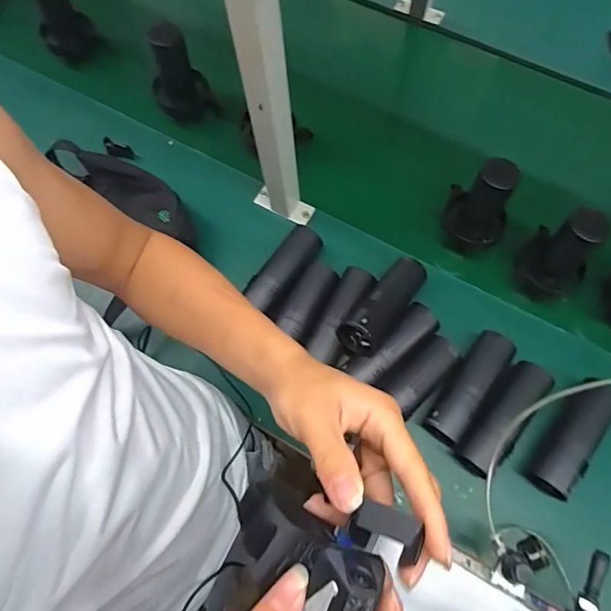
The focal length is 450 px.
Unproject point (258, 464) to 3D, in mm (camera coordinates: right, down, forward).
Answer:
(-61, 210, 606)

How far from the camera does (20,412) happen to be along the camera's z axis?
23.5 cm

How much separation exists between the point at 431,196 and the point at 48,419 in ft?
2.307

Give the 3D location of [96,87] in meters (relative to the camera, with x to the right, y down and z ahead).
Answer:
(-0.414, -0.435, 0.896)

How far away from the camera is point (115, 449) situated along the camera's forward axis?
12.27 inches

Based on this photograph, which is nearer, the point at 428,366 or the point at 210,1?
the point at 428,366

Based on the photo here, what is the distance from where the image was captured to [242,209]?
30.30 inches

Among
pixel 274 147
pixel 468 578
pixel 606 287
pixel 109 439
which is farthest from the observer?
pixel 606 287

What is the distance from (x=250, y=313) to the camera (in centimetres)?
35.5

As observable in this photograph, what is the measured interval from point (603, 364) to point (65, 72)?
3.559ft

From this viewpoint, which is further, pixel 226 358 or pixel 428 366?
pixel 428 366

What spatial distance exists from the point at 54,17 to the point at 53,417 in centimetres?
87.0

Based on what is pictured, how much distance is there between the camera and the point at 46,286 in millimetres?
257

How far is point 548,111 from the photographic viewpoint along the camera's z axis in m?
0.924

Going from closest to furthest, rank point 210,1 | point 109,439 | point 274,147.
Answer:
point 109,439 → point 274,147 → point 210,1

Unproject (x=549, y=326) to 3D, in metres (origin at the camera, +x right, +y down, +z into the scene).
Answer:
(0.375, 0.032, 0.669)

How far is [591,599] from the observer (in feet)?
1.580

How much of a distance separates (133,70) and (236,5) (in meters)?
0.579

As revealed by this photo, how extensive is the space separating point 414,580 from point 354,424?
8.3 centimetres

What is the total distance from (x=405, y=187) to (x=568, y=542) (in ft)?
1.941

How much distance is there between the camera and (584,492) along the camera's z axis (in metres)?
0.594

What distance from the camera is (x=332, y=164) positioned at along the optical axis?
0.820 meters

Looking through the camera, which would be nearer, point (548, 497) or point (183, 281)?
point (183, 281)
